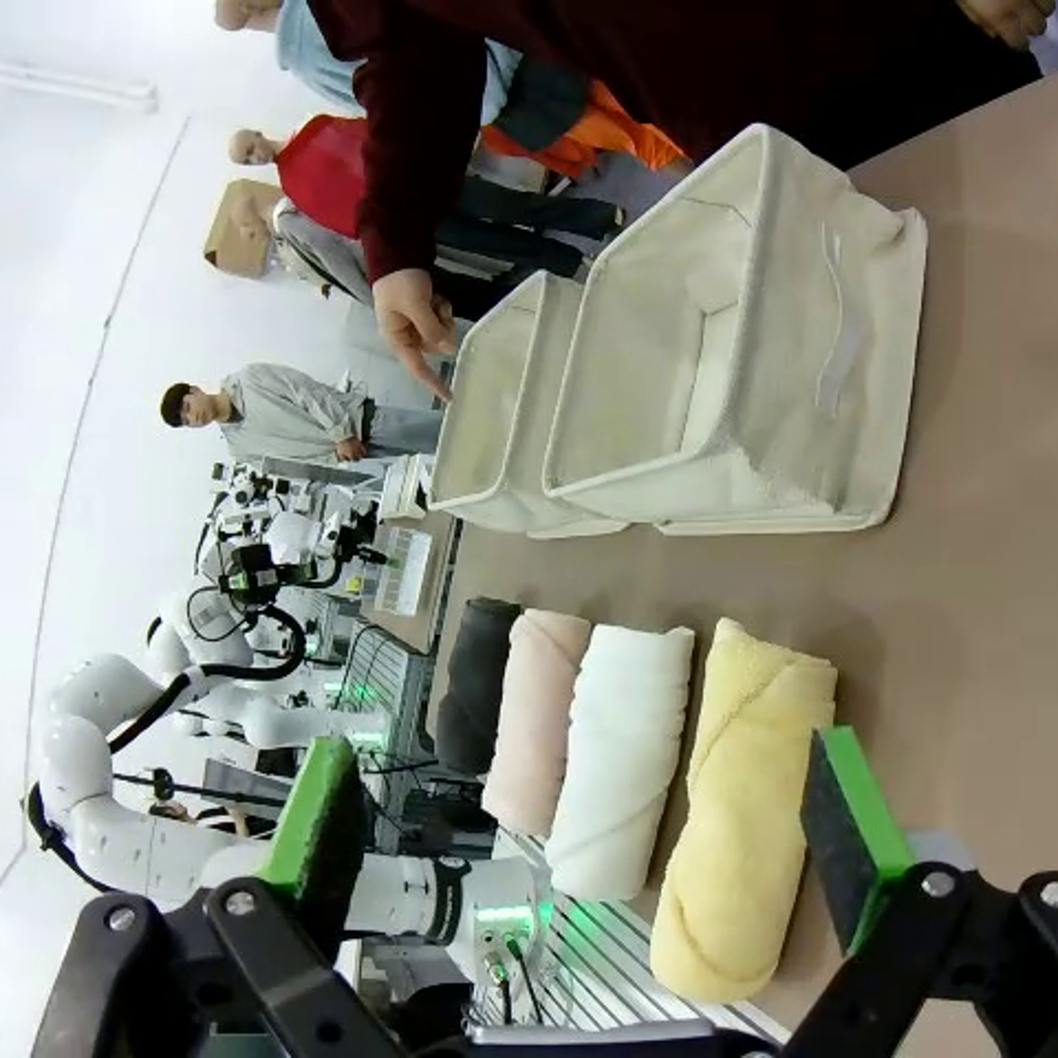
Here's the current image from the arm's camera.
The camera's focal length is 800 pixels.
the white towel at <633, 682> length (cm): 20
